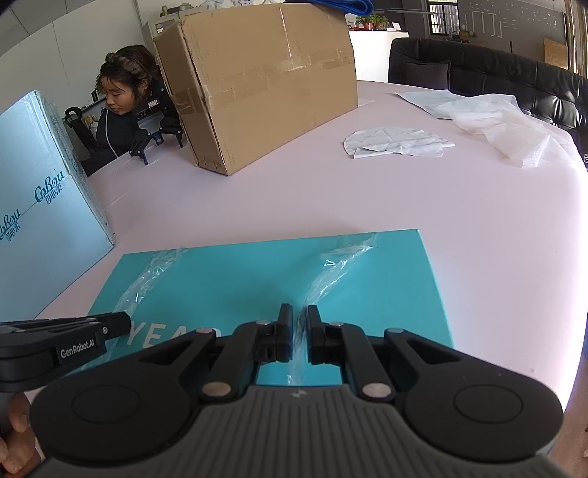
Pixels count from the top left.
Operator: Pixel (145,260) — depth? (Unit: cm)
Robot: 21.4 cm, roughly.
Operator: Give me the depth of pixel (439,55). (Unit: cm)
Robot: Pixel (439,55) sits about 138.1 cm away.
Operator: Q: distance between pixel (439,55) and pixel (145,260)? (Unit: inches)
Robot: Estimated: 83.0 in.
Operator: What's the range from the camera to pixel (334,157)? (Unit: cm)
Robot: Somewhere near 41.7 cm.
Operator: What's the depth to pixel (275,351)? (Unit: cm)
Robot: Around 9.8 cm.
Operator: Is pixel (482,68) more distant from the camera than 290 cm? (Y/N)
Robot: N.
